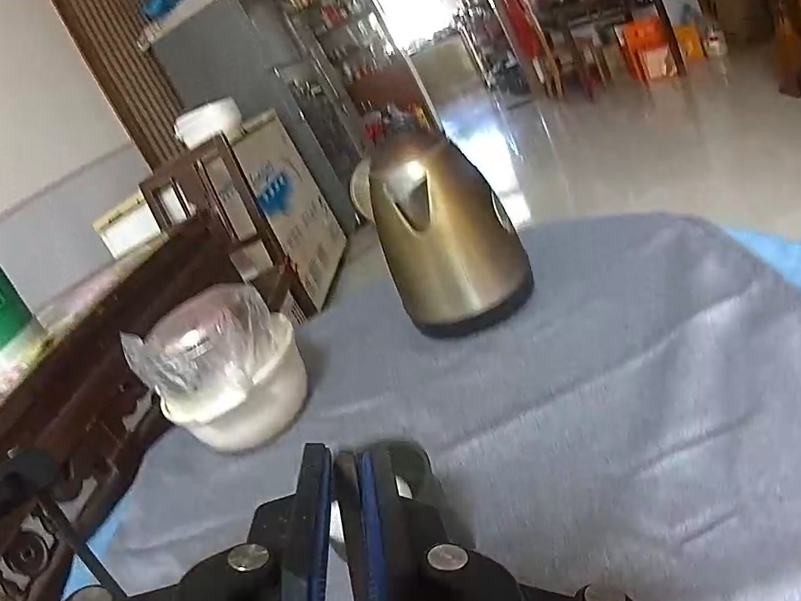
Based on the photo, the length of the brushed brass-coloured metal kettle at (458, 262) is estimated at 22 cm.
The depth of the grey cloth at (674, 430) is 30 cm.
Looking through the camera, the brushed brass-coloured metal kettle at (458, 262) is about 50 cm away.
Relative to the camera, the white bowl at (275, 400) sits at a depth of 54 cm.
